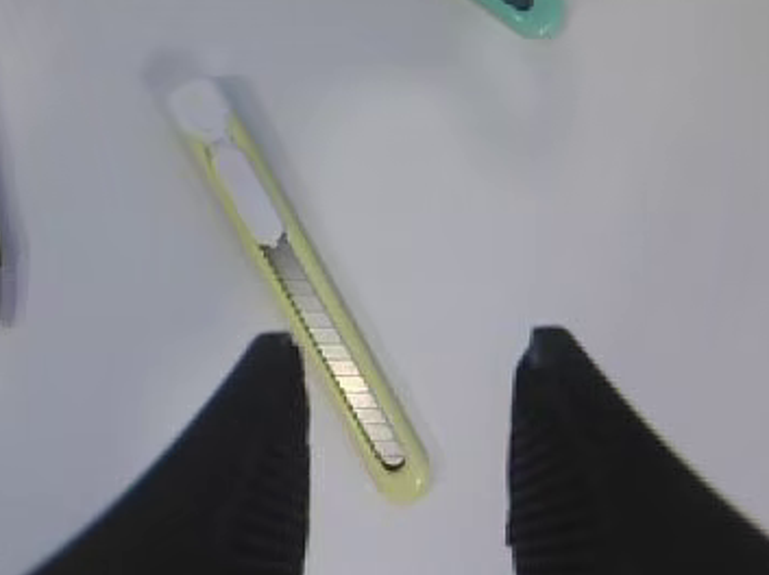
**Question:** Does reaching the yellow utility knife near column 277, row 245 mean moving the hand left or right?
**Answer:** Left, no doubt.

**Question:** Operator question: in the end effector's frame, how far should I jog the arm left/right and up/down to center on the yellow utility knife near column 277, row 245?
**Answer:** It's 0.03 m to the left and 0.07 m down in the gripper's frame.

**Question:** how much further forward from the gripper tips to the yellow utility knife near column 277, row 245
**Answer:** Around 0.15 m to go.

